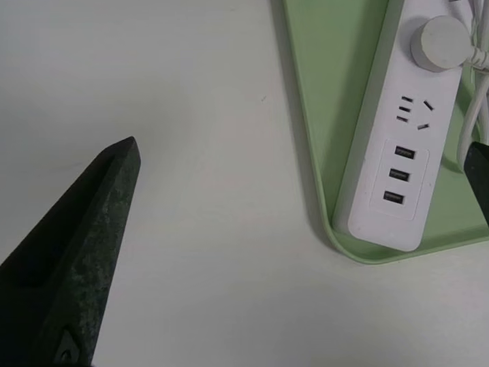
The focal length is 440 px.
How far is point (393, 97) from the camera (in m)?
0.266
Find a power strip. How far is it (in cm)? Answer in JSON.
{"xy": [396, 152], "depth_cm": 26.5}
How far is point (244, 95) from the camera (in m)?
0.286
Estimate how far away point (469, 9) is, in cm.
27.5
